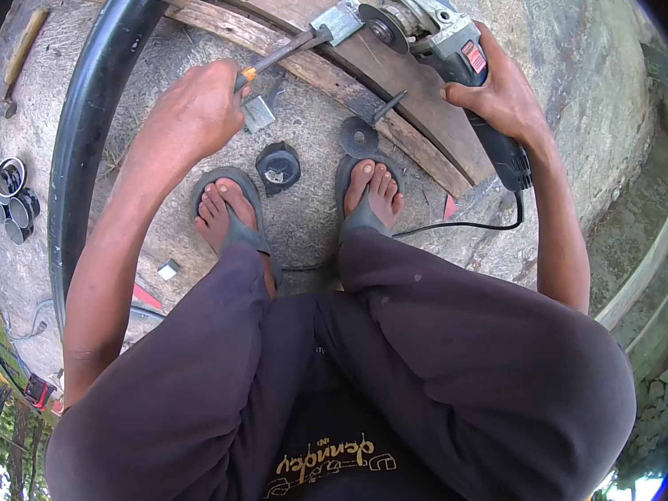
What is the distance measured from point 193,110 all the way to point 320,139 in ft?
0.732

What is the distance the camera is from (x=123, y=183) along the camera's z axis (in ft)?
0.495

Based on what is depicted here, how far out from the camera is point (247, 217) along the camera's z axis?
36.8 cm

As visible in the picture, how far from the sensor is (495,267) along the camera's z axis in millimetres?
576

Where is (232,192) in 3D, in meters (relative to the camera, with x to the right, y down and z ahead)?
(-0.139, -0.082, 0.354)

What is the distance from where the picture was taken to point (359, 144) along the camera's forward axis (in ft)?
1.153

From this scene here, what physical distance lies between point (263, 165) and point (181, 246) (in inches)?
8.65

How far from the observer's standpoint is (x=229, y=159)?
353 millimetres

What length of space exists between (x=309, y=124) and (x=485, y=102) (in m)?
0.234

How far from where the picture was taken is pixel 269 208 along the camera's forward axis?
1.352 ft

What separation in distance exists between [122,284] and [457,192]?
436 mm

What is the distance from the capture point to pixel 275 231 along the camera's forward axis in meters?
0.439

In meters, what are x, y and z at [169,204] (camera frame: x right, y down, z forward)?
(-0.258, -0.075, 0.371)

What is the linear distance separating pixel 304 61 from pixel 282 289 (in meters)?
0.391

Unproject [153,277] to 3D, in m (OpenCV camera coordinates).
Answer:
(-0.348, 0.052, 0.446)

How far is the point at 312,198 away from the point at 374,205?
9.5cm

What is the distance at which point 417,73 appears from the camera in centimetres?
26.8

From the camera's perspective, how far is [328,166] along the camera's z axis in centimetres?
38.8
